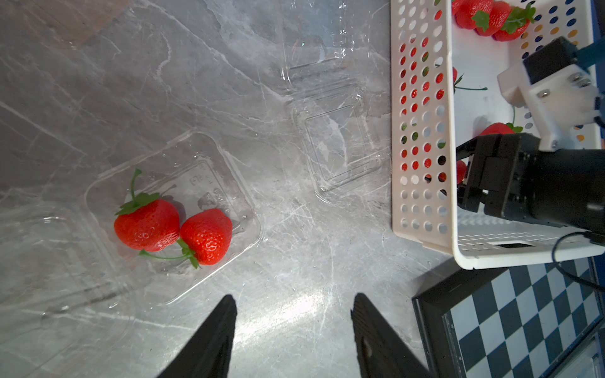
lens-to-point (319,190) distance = 23.3 centimeters.
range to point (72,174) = 16.8 centimeters.
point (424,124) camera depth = 21.7 centimeters.
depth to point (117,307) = 17.3 centimeters.
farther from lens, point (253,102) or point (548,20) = Point (548,20).
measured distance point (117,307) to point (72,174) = 10.7 centimeters.
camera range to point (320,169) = 23.5 centimeters.
